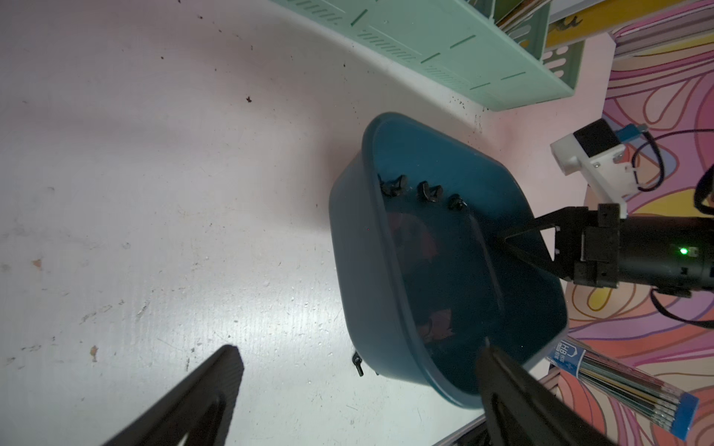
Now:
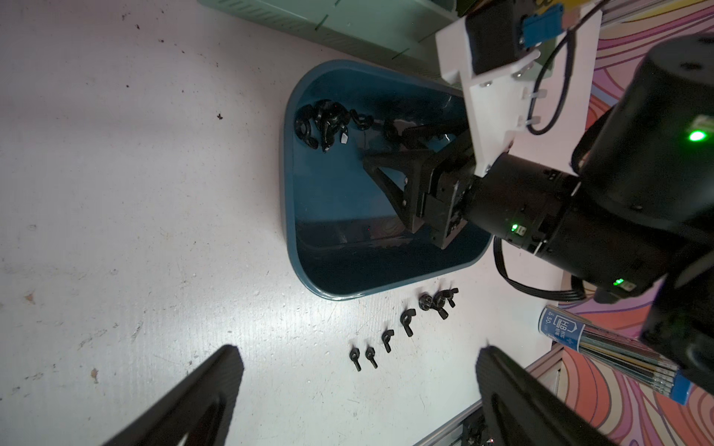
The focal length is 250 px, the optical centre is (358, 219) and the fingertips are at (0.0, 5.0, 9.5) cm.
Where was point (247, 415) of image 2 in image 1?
[244, 412]
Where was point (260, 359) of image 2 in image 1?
[263, 354]
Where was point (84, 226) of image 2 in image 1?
[102, 194]
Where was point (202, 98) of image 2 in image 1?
[234, 79]
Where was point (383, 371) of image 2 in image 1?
[384, 379]
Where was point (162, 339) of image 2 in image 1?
[167, 322]
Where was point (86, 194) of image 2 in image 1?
[108, 162]
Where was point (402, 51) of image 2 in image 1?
[433, 55]
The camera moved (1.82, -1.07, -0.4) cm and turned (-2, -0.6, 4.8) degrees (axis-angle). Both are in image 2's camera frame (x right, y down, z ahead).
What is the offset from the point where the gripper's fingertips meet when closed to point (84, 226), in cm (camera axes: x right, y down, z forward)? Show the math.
In image 1: (102, 194)
Lens distortion: small
With the camera's turn undone = (102, 194) rotated by (2, 0.6, -4.8) degrees = (105, 207)
Parallax in x = 105 - 84 = 21 px
Pixels from centre = 105 - 358 = -253 px
Depth = (focal length * move right - pixels from centre * move ahead) / parallax = (250 * 1.82 - (-253) * (-0.4)) / 21 = (455 - 101.2) / 21 = 353.8 / 21 = 16.8 cm
Right of the camera = (x - centre x) * depth / focal length = (84 - 358) * 16.8 / 250 = -18.4 cm
Down from the camera = (y - centre y) * depth / focal length = (226 - 219) * 16.8 / 250 = 0.5 cm
Offset = (right, down, depth) - fingertips = (-18.4, 0.5, 16.8) - (0.0, 5.0, 9.5) = (-18.4, -4.5, 7.3) cm
Is that point where the fingertips would close? no
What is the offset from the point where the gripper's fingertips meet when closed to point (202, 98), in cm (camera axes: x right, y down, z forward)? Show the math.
In image 1: (234, 79)
Lens distortion: small
With the camera's turn undone = (234, 79) rotated by (2, 0.6, -4.8) degrees = (223, 79)
Parallax in x = 223 - 202 = 21 px
Pixels from centre = 223 - 358 = -135 px
Depth = (focal length * move right - pixels from centre * move ahead) / parallax = (250 * 1.82 - (-135) * (-0.4)) / 21 = (455 - 54) / 21 = 401 / 21 = 19.1 cm
Right of the camera ~ -11.9 cm
Down from the camera ~ -8.7 cm
Offset = (right, down, depth) - fingertips = (-11.9, -8.7, 19.1) - (0.0, 5.0, 9.5) = (-11.9, -13.7, 9.6) cm
Is that point where the fingertips would close? no
